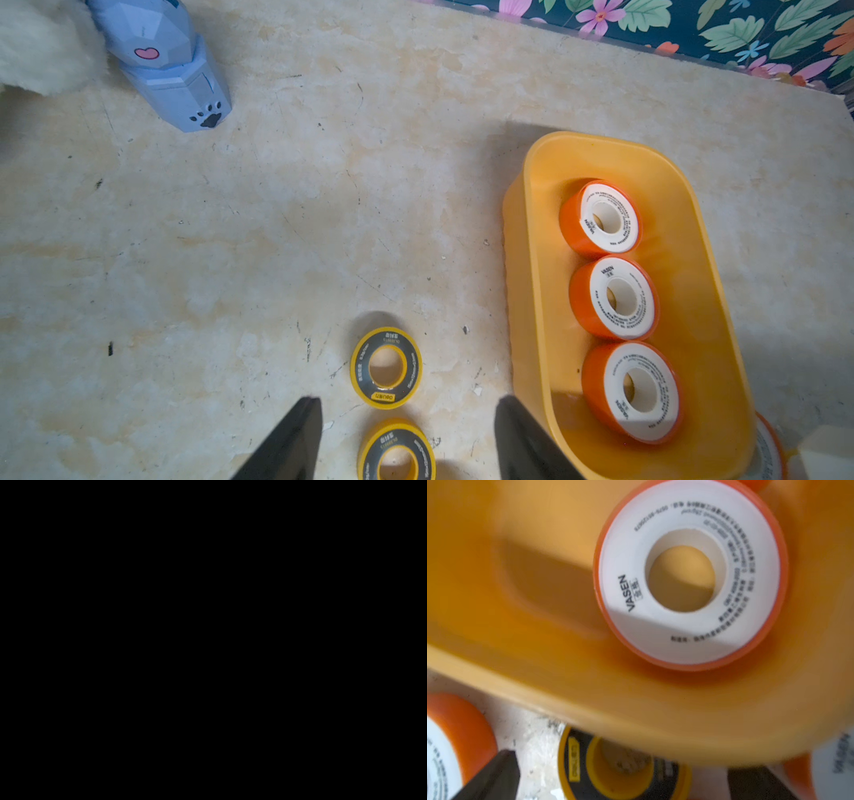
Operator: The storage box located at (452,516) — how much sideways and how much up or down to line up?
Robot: 6.9 centimetres to the left / 7.2 centimetres up
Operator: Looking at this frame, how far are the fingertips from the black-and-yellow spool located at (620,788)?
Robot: 3.0 centimetres
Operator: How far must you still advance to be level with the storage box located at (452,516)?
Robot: 5.6 centimetres
